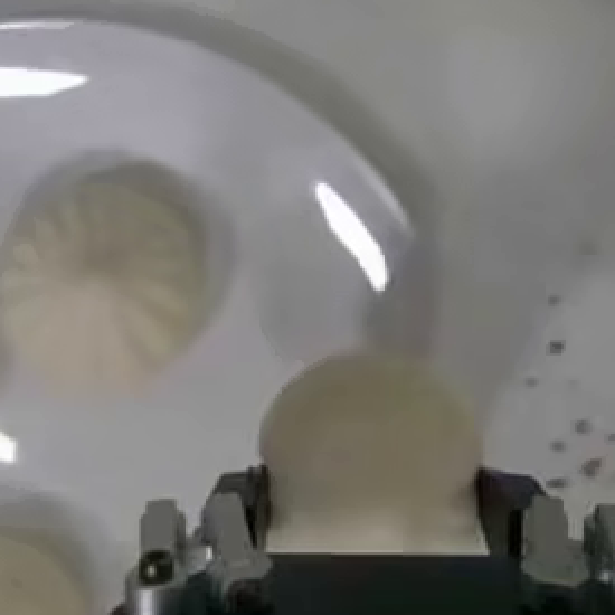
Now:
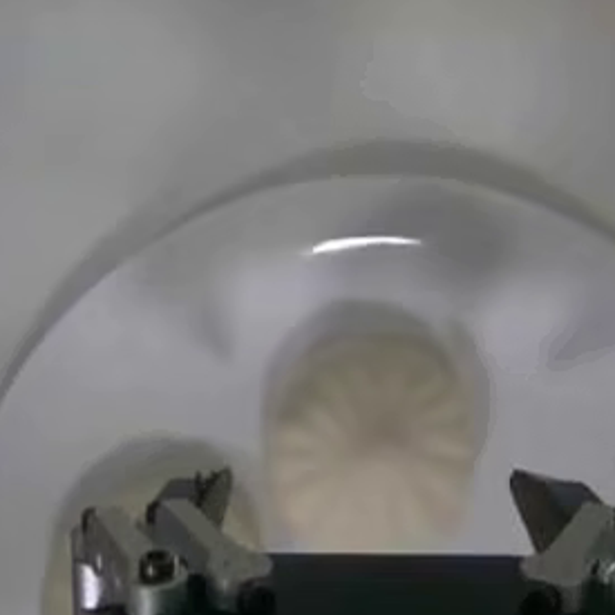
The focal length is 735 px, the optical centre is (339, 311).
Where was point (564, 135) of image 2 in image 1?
[375, 65]
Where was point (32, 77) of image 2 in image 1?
out of view
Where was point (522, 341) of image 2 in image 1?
[278, 234]
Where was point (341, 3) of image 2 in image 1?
out of view
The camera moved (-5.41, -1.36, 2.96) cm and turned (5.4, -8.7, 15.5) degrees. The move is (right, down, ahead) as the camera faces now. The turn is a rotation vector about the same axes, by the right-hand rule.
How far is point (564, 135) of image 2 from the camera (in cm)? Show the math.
In image 1: (375, 65)
Lens distortion: small
Without the rotation = (375, 65) rotated by (-5.4, 8.7, -15.5) degrees = (427, 121)
Shift in x = 427 − 564 = -137 px
Pixels from centre = 427 − 339 = 88 px
Depth = (focal length × move right − pixels from centre × move ahead) ÷ shift = (735 × (-5.41) − 88 × 2.96) ÷ (-137) = (-3976.35 − 260.48) ÷ (-137) = -4236.83 ÷ (-137) = 30.9 cm
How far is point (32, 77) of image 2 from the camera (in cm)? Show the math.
In image 1: out of view, so can't triangulate
Depth by eye ≈ 30.4 cm
